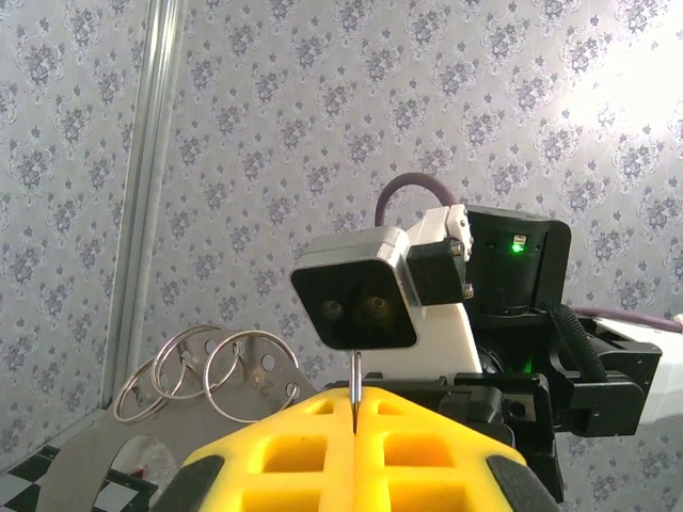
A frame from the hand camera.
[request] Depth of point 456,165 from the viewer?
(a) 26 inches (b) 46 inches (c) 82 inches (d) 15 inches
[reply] a
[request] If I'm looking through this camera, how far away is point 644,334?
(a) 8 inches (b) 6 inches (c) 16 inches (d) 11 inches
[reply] d
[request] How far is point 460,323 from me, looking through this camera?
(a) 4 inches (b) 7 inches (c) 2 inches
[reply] b
